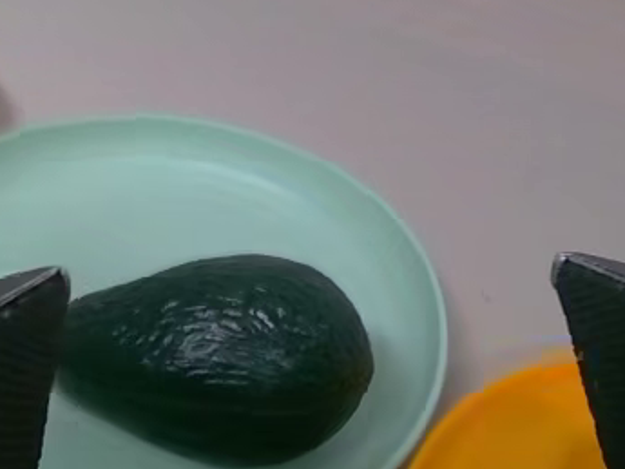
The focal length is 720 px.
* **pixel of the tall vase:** Tall vase not found
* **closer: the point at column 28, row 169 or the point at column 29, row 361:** point at column 29, row 361
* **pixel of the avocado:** column 221, row 355
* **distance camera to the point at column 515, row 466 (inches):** 7.5
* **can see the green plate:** Yes
